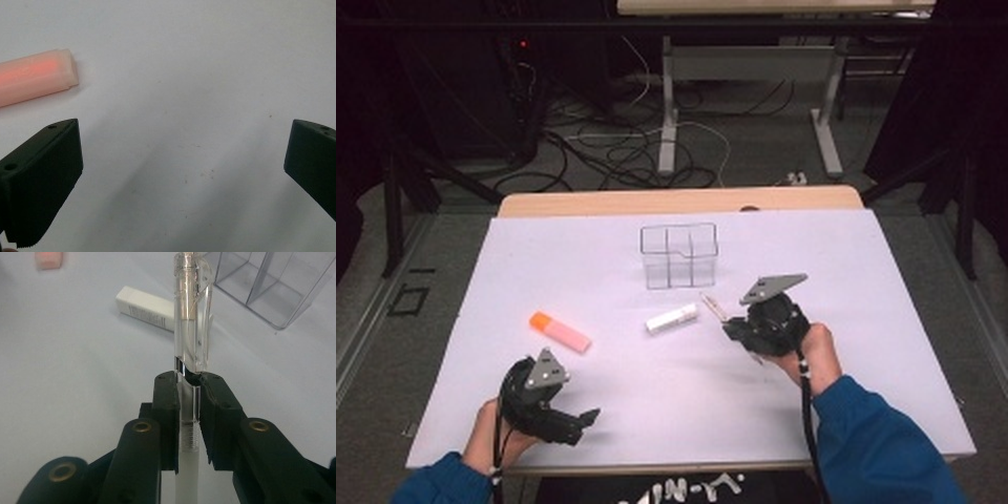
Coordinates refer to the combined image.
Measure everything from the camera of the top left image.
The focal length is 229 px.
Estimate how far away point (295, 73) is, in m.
0.147
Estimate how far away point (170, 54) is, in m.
0.156
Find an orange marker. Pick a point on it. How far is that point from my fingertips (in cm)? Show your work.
Where the fingertips would meet: at (187, 130), depth ≈ 11.2 cm
Orange marker: at (7, 81), depth ≈ 13.5 cm
Forward = object depth - fingertip depth = 13.5 - 11.2 = 2.3 cm
Right of the fingertips ≈ -10.5 cm
Down from the fingertips ≈ -2.9 cm
Distance = sqrt(forward^2 + right^2 + down^2) = sqrt(2.3^2 + (-10.5)^2 + (-2.9)^2) = 11.1 cm
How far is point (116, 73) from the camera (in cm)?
15.2
